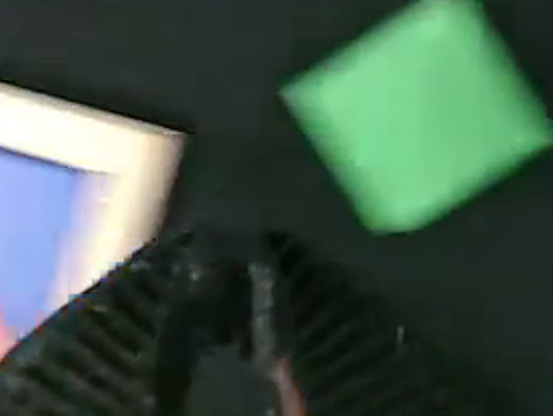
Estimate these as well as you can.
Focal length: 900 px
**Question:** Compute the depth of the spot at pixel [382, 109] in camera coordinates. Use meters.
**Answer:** 0.179 meters

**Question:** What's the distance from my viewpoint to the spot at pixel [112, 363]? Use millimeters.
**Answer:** 103 millimeters

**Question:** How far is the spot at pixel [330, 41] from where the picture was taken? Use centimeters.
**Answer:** 18.5 centimeters

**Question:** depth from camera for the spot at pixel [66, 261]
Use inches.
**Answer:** 7.6 inches

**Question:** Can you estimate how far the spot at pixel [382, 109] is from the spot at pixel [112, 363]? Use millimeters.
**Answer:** 93 millimeters

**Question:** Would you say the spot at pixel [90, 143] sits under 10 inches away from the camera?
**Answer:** yes

